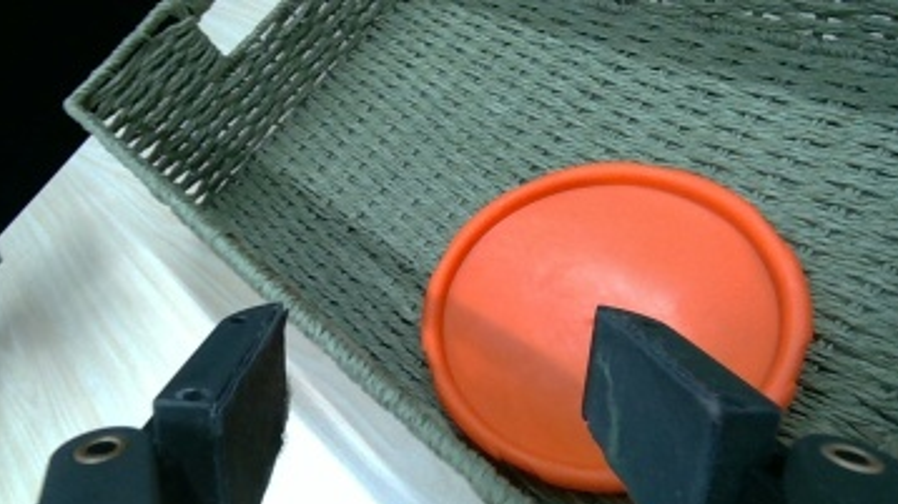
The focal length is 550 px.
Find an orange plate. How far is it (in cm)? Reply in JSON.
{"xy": [633, 236], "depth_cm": 23.8}
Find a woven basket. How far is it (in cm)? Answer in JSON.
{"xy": [327, 144], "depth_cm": 37.3}
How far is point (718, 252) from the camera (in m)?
0.219
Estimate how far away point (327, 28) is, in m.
0.379
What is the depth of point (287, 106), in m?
0.393
